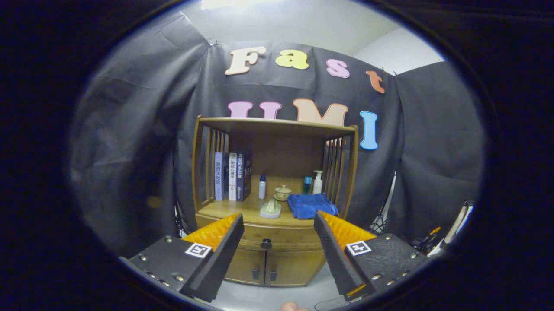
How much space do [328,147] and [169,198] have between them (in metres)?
0.95

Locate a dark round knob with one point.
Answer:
[266, 244]

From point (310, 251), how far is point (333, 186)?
12.97 inches

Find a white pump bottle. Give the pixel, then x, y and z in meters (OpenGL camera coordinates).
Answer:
(318, 182), at (0.193, -0.120, -0.693)

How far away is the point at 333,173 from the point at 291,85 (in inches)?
25.46

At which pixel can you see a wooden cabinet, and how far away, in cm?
(277, 258), 43.4 cm

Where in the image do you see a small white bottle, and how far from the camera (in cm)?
(262, 186), 68.0 cm

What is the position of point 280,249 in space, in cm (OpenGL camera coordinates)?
(0.2, -36.9, -42.4)

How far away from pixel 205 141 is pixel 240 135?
21.2 centimetres

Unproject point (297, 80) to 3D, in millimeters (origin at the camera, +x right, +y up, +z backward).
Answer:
(108, 593, -757)

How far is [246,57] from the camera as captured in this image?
72.7cm

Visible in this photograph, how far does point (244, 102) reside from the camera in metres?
0.76

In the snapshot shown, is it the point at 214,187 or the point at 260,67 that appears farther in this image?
the point at 260,67

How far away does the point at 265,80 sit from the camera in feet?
2.47

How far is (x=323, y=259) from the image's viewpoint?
437 mm

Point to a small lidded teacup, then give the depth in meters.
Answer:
(283, 193), 0.659 meters

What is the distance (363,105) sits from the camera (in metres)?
0.79

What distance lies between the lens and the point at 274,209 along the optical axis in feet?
1.60

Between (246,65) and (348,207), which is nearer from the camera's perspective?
(348,207)

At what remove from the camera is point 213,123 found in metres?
0.46

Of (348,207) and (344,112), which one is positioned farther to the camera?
(344,112)

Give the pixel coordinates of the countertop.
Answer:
(233, 208)

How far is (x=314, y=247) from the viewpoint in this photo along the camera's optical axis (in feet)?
1.40
